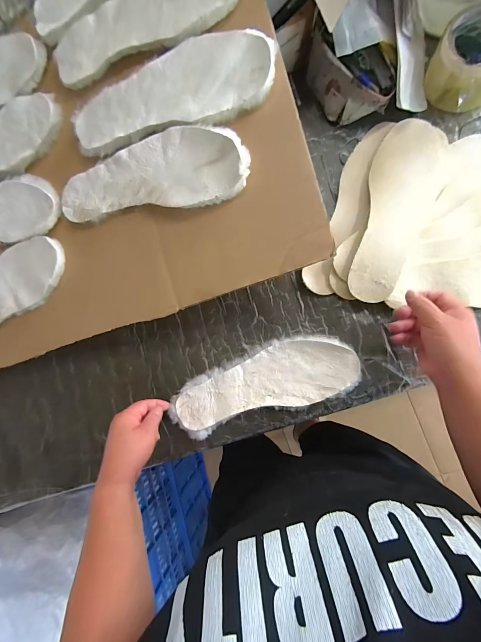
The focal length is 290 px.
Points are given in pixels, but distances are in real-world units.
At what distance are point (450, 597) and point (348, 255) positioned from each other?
1.206 ft

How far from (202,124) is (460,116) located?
0.386 m

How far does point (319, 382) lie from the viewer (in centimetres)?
43.5

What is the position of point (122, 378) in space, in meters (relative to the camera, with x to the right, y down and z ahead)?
(-0.204, 0.099, 0.509)

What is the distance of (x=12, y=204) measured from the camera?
47.2cm

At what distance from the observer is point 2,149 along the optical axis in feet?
1.523

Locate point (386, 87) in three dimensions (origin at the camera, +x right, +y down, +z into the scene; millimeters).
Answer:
(206, -329, 415)

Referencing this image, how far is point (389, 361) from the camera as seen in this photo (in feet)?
1.420

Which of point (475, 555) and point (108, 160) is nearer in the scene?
point (475, 555)

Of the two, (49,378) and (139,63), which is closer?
(139,63)

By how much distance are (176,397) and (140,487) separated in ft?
1.744

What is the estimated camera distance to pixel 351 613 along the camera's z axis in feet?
0.585

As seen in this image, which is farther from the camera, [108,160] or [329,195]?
[329,195]

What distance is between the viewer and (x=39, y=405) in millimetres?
533

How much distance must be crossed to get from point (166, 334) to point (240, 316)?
0.133 m

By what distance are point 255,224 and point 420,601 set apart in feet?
1.150

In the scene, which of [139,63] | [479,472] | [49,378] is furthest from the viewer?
[49,378]

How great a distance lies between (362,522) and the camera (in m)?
0.217

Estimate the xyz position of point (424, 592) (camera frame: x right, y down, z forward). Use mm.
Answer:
(109, 160, 174)

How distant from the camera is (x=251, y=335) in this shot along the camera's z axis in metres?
0.478

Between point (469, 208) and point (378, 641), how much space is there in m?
0.484

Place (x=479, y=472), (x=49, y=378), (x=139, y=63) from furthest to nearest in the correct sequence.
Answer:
(x=49, y=378) > (x=139, y=63) > (x=479, y=472)

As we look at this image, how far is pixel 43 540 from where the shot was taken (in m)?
0.628
